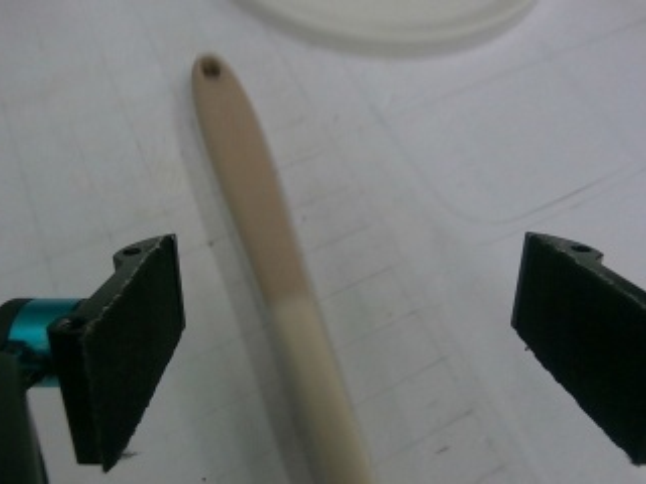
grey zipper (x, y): not in the image
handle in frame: yes
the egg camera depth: not in view
